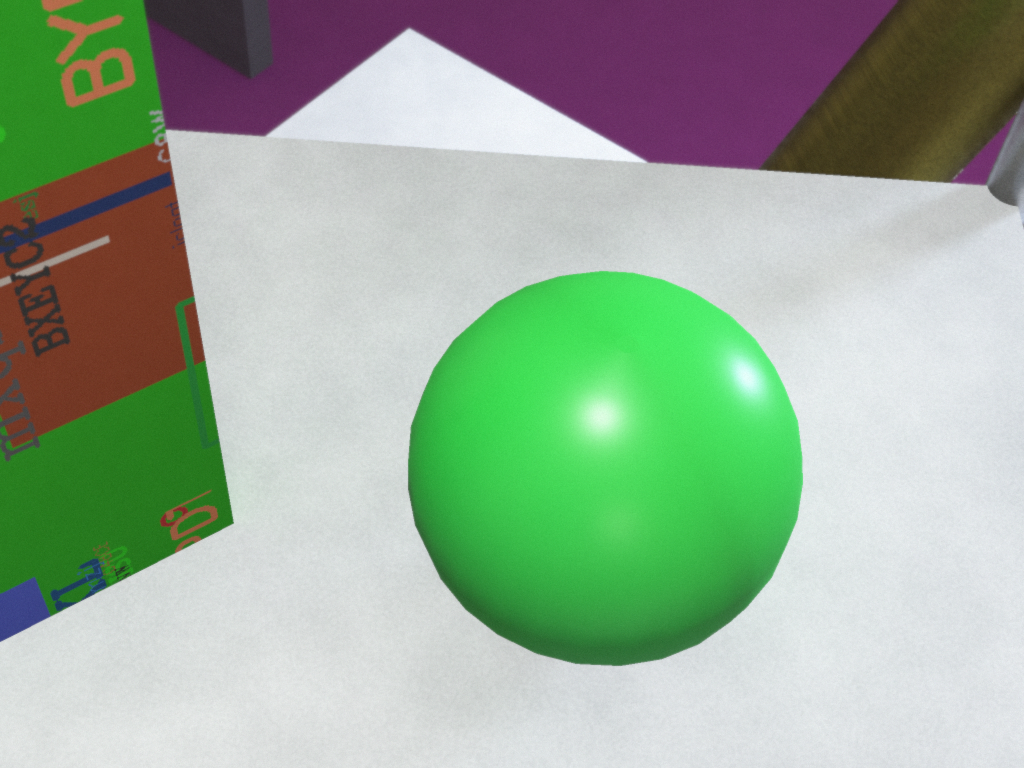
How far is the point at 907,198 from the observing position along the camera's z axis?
36.9cm

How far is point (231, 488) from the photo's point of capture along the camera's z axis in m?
0.305

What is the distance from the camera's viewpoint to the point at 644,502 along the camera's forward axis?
23.3 centimetres

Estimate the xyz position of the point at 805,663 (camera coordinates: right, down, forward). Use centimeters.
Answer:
(5.8, 5.5, 28.8)

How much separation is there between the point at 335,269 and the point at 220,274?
2.7cm

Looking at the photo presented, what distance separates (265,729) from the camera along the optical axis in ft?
0.896

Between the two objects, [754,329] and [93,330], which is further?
[754,329]

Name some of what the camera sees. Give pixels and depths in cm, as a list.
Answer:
- ball (605, 468): 23.3 cm

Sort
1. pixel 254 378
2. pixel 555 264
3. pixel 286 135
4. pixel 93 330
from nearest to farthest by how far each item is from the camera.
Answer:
pixel 93 330, pixel 254 378, pixel 555 264, pixel 286 135

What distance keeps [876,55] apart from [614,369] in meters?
0.267

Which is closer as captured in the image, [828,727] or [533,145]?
[828,727]

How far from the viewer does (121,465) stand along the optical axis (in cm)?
26.3

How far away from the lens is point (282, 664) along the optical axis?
0.923 feet

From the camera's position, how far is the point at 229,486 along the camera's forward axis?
305 millimetres

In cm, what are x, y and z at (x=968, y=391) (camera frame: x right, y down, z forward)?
(10.5, 0.2, 33.3)

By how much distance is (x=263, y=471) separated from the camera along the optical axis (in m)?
0.308

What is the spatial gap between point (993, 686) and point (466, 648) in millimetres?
105
